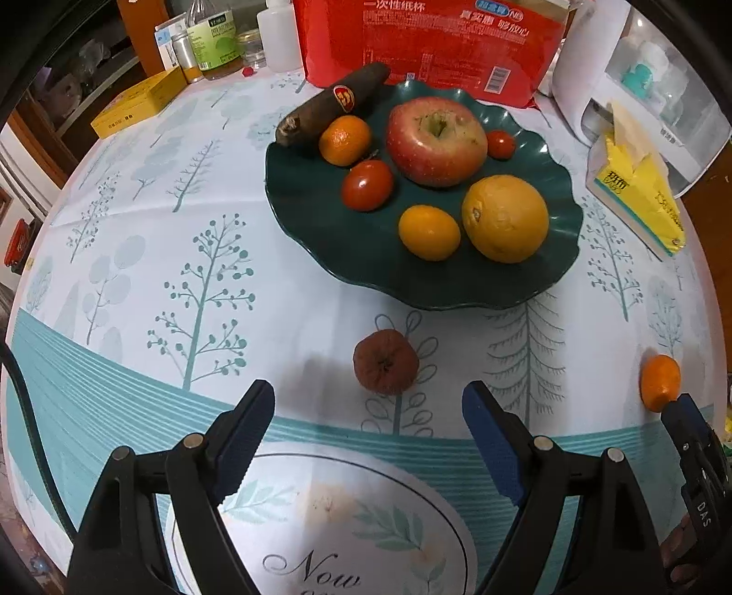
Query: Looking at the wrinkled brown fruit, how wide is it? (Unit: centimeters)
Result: 2.9
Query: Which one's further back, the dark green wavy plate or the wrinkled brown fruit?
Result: dark green wavy plate
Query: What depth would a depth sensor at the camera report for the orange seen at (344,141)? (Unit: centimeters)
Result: 16.5
